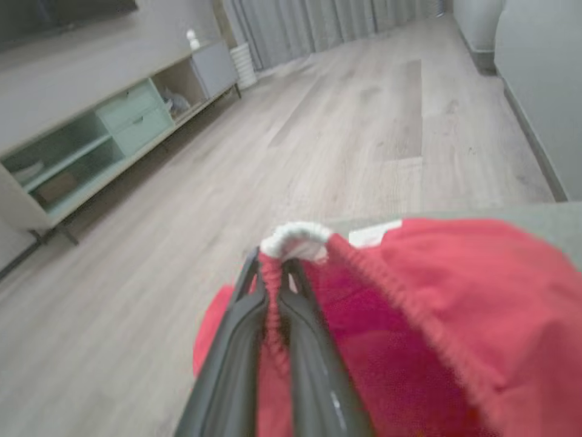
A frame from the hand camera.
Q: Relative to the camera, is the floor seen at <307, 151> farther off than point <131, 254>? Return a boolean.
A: true
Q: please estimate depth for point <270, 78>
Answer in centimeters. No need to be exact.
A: 296 centimeters
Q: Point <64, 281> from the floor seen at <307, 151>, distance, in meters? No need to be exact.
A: 1.18 meters
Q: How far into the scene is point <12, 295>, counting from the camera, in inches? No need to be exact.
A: 47 inches
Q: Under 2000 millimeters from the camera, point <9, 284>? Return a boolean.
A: true
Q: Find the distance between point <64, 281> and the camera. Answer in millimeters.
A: 1141 millimeters
